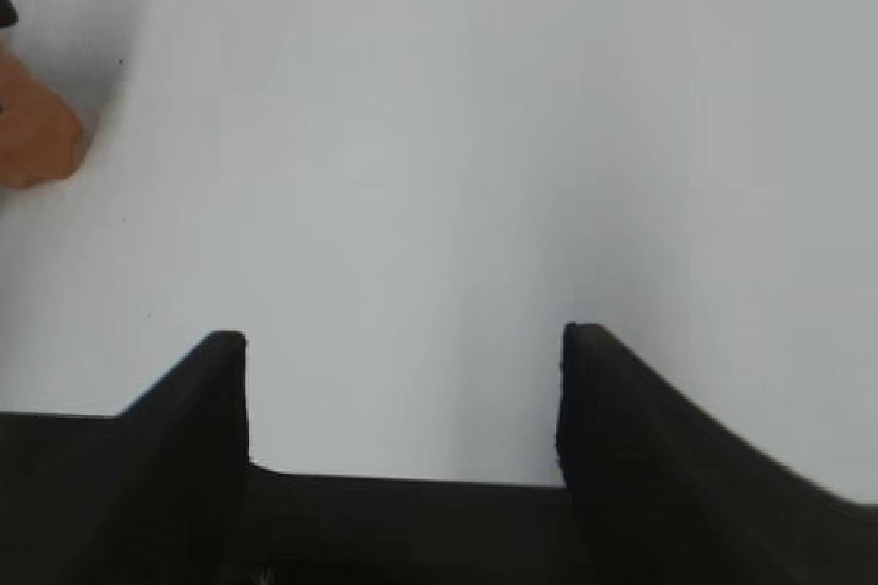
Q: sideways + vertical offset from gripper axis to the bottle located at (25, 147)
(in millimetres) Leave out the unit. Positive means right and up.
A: [-206, -51]
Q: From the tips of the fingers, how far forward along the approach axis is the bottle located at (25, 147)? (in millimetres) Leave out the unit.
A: 293
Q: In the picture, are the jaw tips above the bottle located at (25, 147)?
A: no
